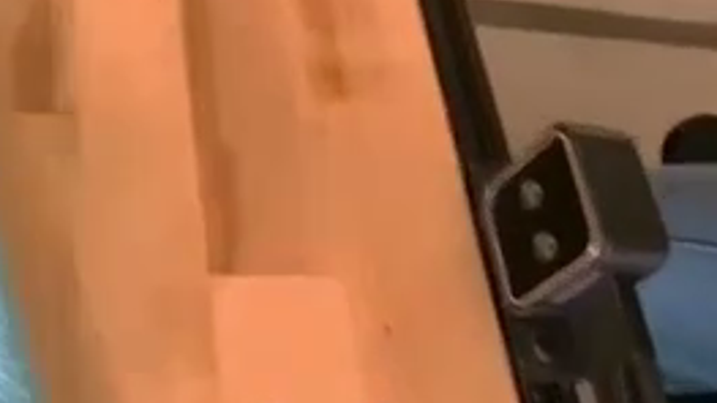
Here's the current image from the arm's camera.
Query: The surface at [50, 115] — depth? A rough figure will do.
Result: The surface at [50, 115] sits about 27 cm away.
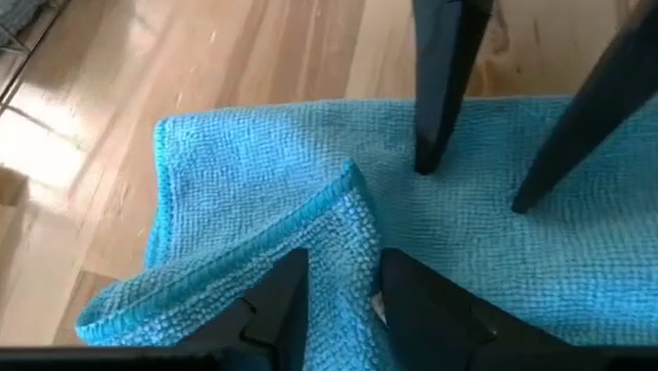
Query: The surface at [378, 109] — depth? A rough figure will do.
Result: The surface at [378, 109] sits about 14 cm away.
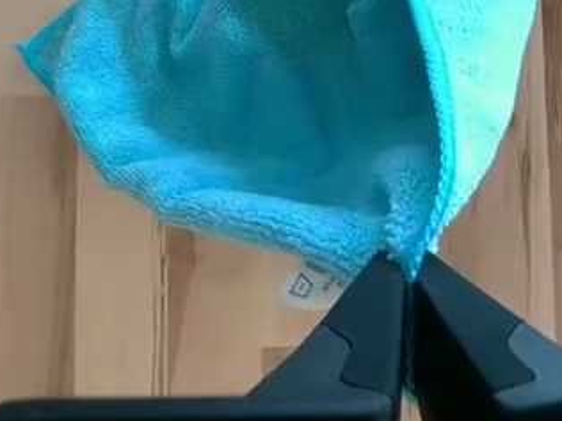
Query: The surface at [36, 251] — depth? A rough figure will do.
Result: The surface at [36, 251] sits about 29 cm away.
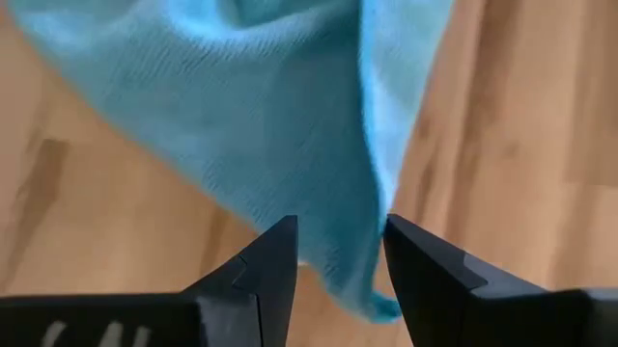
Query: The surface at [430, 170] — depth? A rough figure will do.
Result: The surface at [430, 170] sits about 13 cm away.
